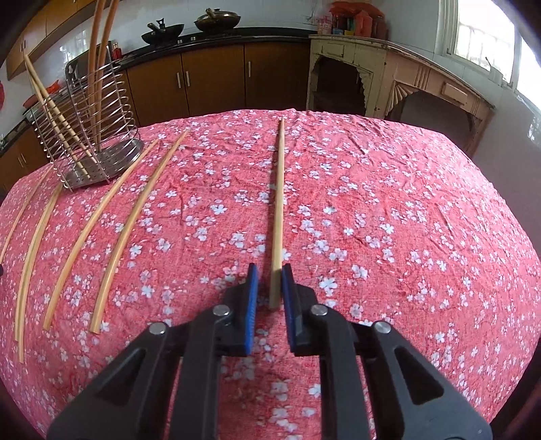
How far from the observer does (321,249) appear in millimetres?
142

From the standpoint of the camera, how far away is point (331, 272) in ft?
0.427

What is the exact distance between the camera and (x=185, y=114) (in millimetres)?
1147

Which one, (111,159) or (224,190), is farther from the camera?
(111,159)

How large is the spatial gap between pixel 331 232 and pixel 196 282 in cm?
10.2

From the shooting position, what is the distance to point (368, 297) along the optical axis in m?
0.118

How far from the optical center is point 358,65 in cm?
52.8

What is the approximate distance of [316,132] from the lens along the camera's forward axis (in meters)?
0.260

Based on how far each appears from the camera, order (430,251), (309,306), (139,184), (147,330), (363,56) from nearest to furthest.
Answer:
(147,330)
(309,306)
(430,251)
(139,184)
(363,56)

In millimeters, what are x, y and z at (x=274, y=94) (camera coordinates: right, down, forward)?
(27, -807, 1153)

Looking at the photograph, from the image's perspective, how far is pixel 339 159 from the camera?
218 mm

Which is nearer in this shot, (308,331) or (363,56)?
(308,331)

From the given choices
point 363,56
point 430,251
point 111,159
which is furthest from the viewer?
point 363,56

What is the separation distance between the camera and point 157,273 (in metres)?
0.125

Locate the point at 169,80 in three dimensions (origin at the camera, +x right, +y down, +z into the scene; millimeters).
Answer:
(-606, -847, 934)

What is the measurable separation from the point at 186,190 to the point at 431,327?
0.230m

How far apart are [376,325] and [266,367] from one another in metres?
0.063

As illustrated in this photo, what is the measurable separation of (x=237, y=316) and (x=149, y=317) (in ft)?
0.235

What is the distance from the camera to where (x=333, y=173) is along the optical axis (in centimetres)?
20.1

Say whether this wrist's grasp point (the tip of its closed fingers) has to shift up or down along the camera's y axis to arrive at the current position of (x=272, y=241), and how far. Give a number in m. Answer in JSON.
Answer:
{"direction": "up", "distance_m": 0.022}

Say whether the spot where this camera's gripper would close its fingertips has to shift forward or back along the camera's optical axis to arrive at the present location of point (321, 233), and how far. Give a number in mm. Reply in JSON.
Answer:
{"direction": "forward", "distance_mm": 21}

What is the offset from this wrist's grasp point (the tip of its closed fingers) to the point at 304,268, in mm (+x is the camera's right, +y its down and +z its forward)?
(22, -6, 3)

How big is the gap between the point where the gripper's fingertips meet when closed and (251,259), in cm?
1.8

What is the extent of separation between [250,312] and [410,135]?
0.402 metres

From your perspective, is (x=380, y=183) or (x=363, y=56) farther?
(x=363, y=56)

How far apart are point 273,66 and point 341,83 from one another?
457mm

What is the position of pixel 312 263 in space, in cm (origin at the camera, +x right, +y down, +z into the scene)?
(2.8, 2.9, 13.4)
